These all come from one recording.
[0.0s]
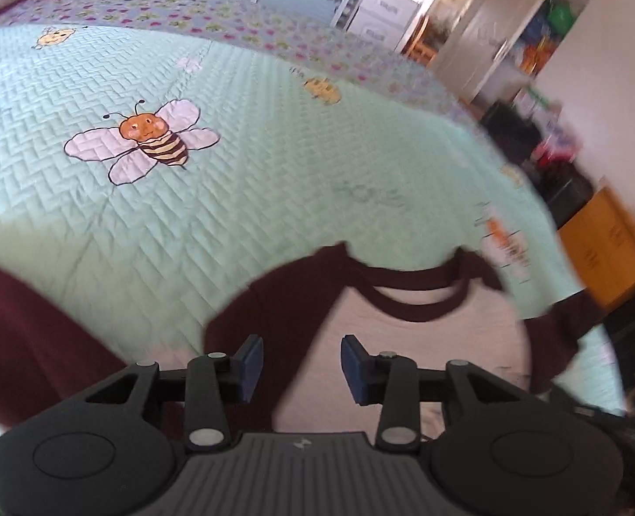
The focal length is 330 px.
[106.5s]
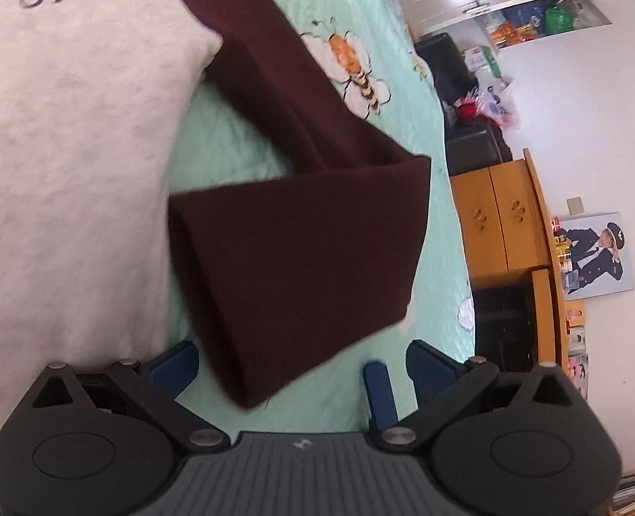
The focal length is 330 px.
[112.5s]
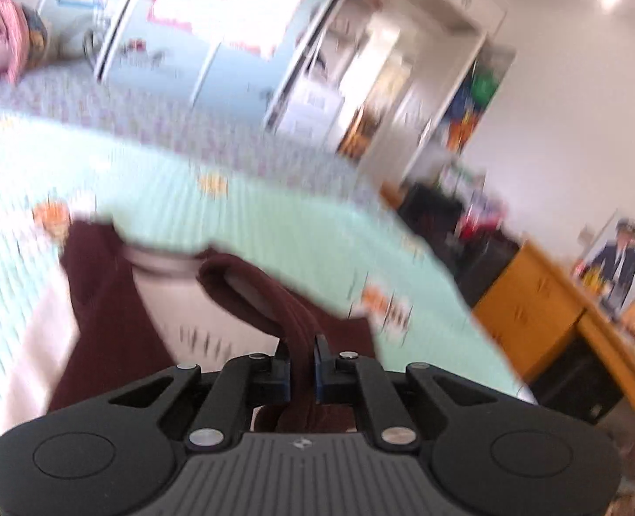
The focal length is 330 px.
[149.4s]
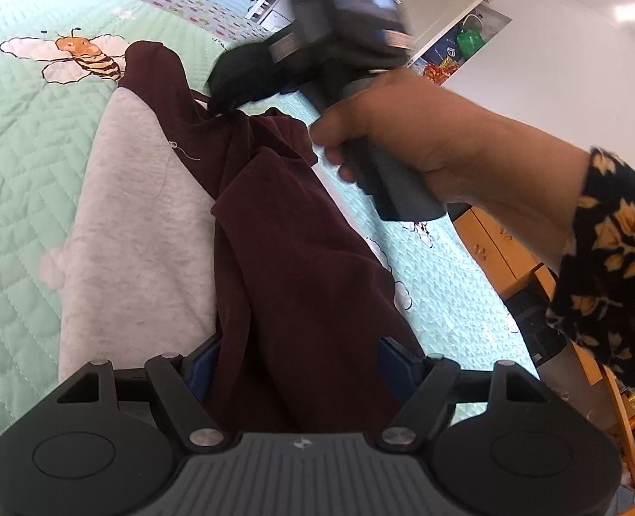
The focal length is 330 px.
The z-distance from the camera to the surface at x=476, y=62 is 194.2cm.
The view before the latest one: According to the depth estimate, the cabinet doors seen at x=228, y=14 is 161.5cm from the camera.
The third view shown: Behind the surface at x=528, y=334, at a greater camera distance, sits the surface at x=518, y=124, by 72.5cm.
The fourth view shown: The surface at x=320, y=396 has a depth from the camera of 12.8cm.
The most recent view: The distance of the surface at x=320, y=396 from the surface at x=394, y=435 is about 7.4cm.
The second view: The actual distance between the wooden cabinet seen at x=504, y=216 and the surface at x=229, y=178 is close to 109.1cm.
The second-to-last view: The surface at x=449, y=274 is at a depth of 138.2cm.
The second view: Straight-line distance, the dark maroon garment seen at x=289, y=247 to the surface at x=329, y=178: 4.6cm.
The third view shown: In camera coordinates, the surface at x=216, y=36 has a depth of 168.8cm.
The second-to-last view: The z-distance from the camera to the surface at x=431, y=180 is 237.6cm.
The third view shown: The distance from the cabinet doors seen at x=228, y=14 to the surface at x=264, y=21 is 24.4cm.
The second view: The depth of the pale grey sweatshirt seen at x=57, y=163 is 8.7cm.
